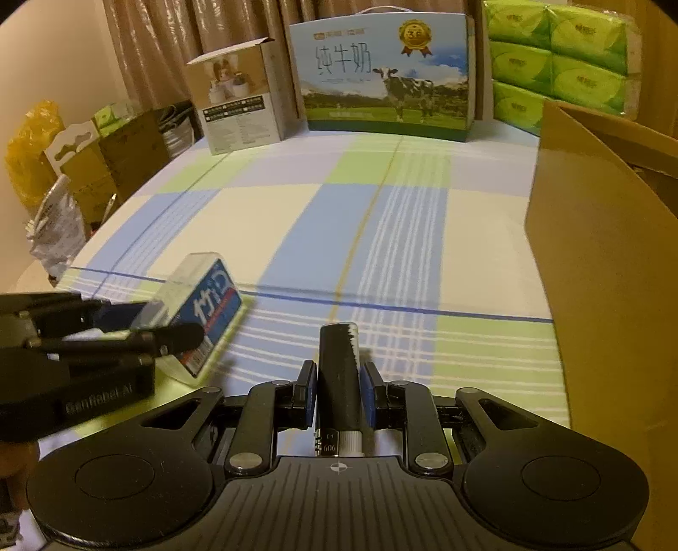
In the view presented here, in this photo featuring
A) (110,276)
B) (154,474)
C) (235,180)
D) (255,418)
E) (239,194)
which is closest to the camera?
(154,474)

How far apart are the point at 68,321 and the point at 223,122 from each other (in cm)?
44.1

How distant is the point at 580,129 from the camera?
0.414ft

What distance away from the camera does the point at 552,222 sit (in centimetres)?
19.2

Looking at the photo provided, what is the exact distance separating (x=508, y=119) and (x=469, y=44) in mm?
202

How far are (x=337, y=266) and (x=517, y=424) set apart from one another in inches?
8.20

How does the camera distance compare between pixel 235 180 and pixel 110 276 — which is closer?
pixel 110 276

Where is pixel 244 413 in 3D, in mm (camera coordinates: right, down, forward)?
(-24, 31, 76)

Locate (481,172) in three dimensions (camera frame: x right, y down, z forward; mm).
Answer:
(177, -150, 345)

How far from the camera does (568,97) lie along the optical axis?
1.043 ft

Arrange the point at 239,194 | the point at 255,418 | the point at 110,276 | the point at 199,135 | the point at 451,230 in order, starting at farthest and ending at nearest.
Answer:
the point at 199,135 → the point at 239,194 → the point at 110,276 → the point at 451,230 → the point at 255,418

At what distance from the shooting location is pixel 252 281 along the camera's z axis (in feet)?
0.87

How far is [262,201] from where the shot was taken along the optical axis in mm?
357

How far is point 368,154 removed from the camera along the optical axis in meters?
0.41

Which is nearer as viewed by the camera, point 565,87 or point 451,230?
point 451,230

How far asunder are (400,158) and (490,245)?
0.650 ft

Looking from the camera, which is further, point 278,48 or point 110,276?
point 278,48

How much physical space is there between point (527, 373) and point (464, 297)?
74 mm

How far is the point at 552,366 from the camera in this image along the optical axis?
0.17 metres

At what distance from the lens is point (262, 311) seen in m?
0.24

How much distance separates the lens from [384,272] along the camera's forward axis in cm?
25.2

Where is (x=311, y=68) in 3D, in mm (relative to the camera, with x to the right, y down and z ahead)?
(-42, -362, 416)

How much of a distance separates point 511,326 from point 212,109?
527 mm
